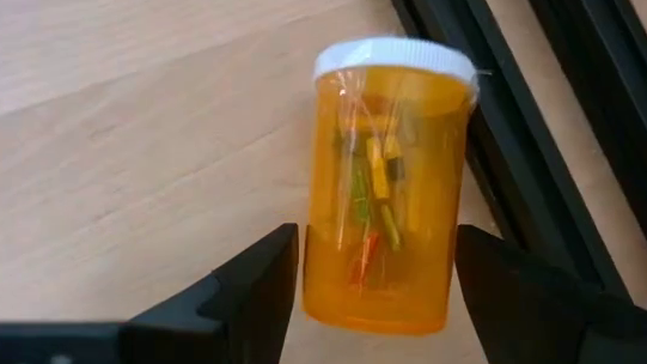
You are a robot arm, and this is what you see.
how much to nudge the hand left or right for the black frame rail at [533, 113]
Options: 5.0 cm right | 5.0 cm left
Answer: 5.0 cm right
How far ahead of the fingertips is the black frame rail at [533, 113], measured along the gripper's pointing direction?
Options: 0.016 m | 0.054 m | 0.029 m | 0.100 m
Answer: 0.029 m
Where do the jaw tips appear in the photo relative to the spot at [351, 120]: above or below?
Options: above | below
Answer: below
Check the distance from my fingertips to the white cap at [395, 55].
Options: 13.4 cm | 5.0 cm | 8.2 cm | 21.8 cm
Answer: 5.0 cm
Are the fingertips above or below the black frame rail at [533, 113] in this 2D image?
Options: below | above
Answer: below
